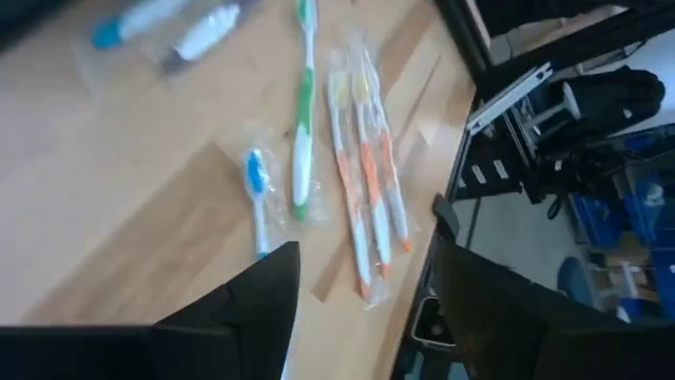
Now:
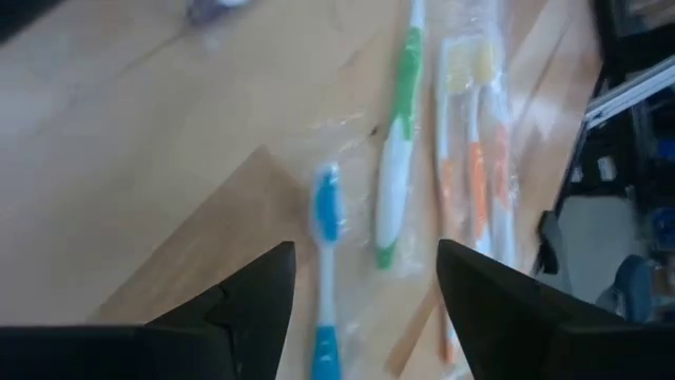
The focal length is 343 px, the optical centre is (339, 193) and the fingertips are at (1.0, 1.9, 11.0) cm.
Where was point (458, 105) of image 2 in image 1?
[346, 115]
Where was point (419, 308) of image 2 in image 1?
[334, 252]
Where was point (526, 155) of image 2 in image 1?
[415, 157]
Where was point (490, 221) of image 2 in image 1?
[383, 194]
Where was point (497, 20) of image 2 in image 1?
[370, 62]
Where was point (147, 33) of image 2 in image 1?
[140, 77]
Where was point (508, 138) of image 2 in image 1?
[393, 140]
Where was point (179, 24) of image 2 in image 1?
[158, 72]
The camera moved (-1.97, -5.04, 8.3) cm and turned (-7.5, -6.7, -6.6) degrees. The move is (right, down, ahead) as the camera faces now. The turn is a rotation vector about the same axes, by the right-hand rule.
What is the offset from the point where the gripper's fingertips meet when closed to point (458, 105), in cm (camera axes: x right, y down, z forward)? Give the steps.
In image 1: (346, 115)
Lens distortion: small
Without the rotation = (346, 115) rotated by (7.5, 6.7, 6.6) degrees = (400, 69)
Parallax in x = 400 - 458 = -58 px
Pixels from centre = 400 - 339 = 61 px
Depth = (focal length * move right - pixels from centre * move ahead) / parallax = (343 * (-1.97) - 61 * 8.3) / (-58) = (-675.71 - 506.3) / (-58) = -1182.01 / (-58) = 20.4 cm
Right of the camera = (x - centre x) * depth / focal length = (458 - 339) * 20.4 / 343 = 7.1 cm
Down from the camera = (y - centre y) * depth / focal length = (105 - 193) * 20.4 / 343 = -5.2 cm
From the fingertips = (right, down, depth) - fingertips = (7.1, -5.2, 20.4) - (1.0, 1.9, 11.0) = (6.1, -7.1, 9.4) cm
If I closed now, would that point be between the fingertips? no
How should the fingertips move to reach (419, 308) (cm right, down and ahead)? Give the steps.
In image 1: (334, 252)
Lens distortion: small
Without the rotation = (334, 252) rotated by (7.5, 6.7, 6.6) degrees = (370, 208)
Parallax in y = 208 - 308 = -100 px
Pixels from centre = 208 - 193 = 15 px
Depth = (focal length * move down - pixels from centre * move ahead) / parallax = (343 * (-5.04) - 15 * 8.3) / (-100) = (-1728.72 - 124.5) / (-100) = -1853.22 / (-100) = 18.5 cm
Right of the camera = (x - centre x) * depth / focal length = (419 - 339) * 18.5 / 343 = 4.3 cm
Down from the camera = (y - centre y) * depth / focal length = (308 - 193) * 18.5 / 343 = 6.2 cm
From the fingertips = (right, down, depth) - fingertips = (4.3, 6.2, 18.5) - (1.0, 1.9, 11.0) = (3.3, 4.3, 7.5) cm
If I closed now, would that point be between the fingertips? no
